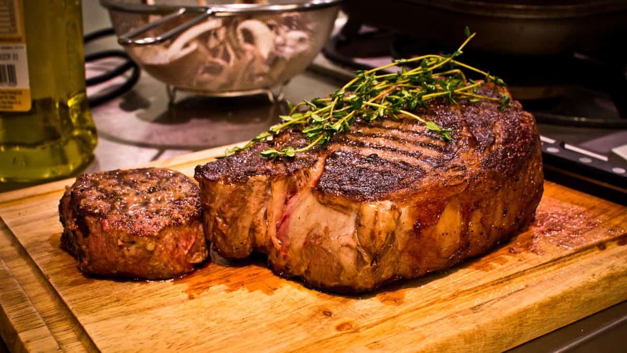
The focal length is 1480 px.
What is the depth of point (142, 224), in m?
0.621
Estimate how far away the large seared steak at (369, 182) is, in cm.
61.9
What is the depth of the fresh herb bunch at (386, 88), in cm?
67.1
